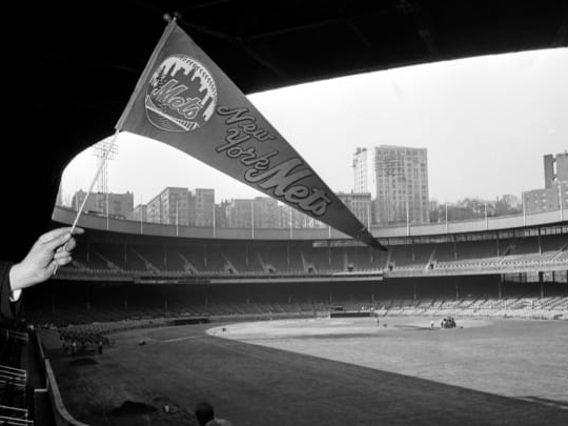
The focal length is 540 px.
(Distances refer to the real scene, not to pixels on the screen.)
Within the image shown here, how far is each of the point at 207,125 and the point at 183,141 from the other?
33cm

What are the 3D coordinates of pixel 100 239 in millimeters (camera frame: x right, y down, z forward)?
(-23335, 3350, 69667)

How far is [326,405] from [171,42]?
56.5ft

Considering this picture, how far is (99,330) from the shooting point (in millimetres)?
53045

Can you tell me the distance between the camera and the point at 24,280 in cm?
279

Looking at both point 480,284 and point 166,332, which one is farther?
point 480,284

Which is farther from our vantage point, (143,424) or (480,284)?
(480,284)

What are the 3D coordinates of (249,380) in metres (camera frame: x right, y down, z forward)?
(-1.64, 8.07, 26.13)

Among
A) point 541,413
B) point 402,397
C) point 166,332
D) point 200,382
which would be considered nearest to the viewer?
point 541,413

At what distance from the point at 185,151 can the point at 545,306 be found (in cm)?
6683

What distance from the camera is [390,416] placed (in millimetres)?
18268

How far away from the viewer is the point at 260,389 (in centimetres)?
2360

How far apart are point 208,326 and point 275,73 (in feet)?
187

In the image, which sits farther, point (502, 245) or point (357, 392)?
point (502, 245)

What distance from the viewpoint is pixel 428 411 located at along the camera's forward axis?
1879cm

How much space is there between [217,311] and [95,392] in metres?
51.2

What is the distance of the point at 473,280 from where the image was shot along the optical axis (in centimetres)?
7642

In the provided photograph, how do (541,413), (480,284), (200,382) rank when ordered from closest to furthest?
1. (541,413)
2. (200,382)
3. (480,284)

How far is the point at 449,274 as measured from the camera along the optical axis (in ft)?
242

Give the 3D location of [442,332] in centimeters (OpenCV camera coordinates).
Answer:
(1393, 1055, 4701)

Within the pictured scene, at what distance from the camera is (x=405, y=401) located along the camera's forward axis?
20.5m

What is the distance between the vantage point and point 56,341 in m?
42.2

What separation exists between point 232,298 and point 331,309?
14.6 metres
